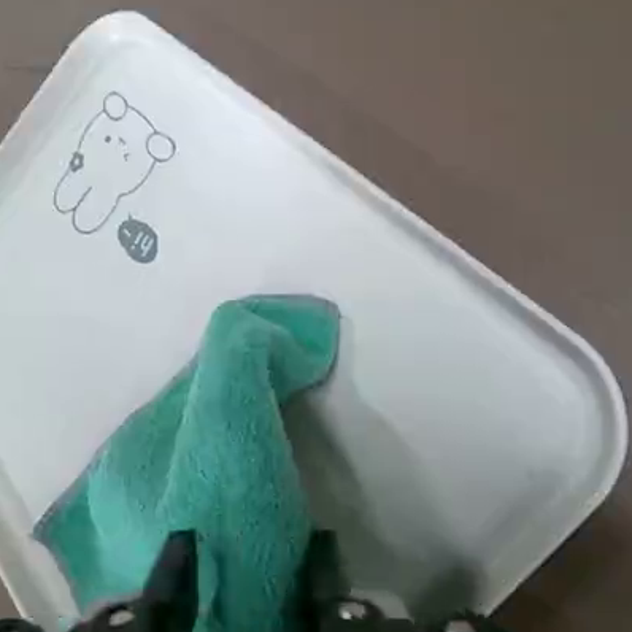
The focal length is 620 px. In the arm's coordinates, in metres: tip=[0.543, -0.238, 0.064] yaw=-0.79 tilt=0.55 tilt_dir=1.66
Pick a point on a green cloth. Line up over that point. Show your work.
Green cloth: pixel (197, 461)
Spot straight below the gripper: (255, 556)
Error right in the picture ≈ -0.013 m
Error up in the picture ≈ 0.024 m
Picture right, in the arm's axes = (cos(yaw), sin(yaw)) = (cos(-0.79), sin(-0.79)) = (0.704, -0.710)
Picture up, in the arm's axes = (-sin(yaw), cos(yaw)) = (0.710, 0.704)
Move = error right × picture right + error up × picture up = -0.013 × (0.704, -0.710) + 0.024 × (0.710, 0.704) = (0.008, 0.026) m
New position = tip + move = (0.543, -0.238) + (0.008, 0.026) = (0.551, -0.212) m
Length of the move = √(0.008² + 0.026²) = 0.027 m
Lined up already (within 0.02 m)? 0.027 ≥ 0.02, so no
